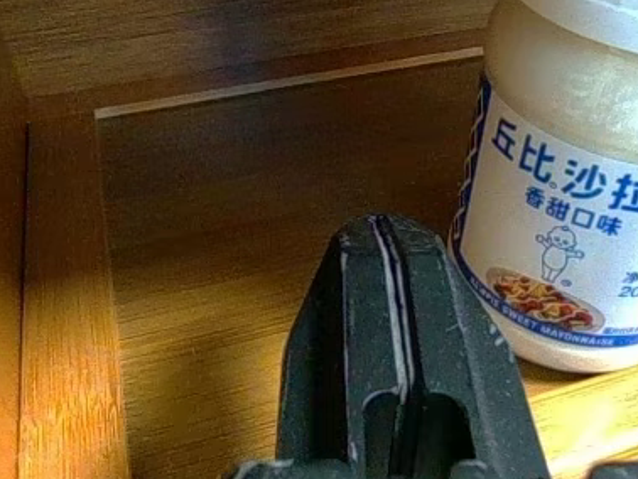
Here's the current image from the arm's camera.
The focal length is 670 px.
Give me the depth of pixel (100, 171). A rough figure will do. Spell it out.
Nine inches
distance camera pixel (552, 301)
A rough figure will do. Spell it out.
Six inches
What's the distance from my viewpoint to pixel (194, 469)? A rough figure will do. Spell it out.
Six inches
